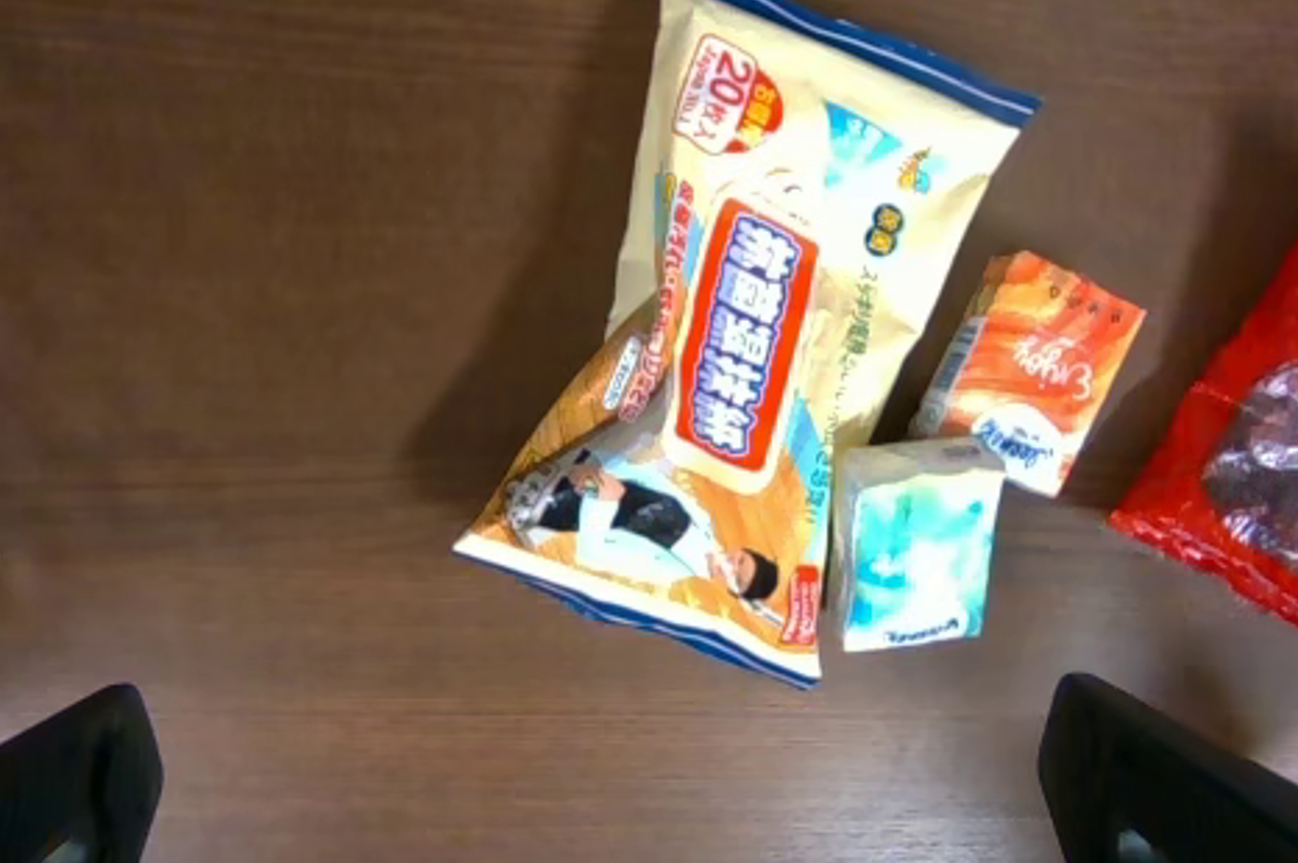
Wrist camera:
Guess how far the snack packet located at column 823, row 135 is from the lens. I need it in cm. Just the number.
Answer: 30.3
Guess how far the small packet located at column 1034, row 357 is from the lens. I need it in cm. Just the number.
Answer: 31.8
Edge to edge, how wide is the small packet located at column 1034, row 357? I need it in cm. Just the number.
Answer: 5.7
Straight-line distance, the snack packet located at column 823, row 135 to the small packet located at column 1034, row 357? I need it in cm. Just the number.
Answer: 10.9
